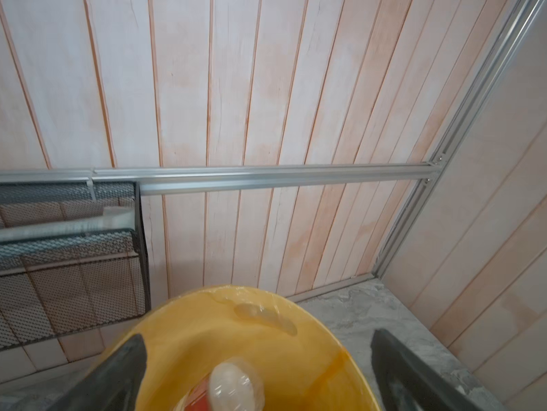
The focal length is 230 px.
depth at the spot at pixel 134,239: 22.9 centimeters.
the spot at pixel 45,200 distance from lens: 26.4 centimeters.
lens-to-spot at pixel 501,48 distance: 54.1 centimeters.
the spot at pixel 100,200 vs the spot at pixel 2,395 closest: The spot at pixel 100,200.
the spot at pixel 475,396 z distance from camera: 55.2 centimeters.
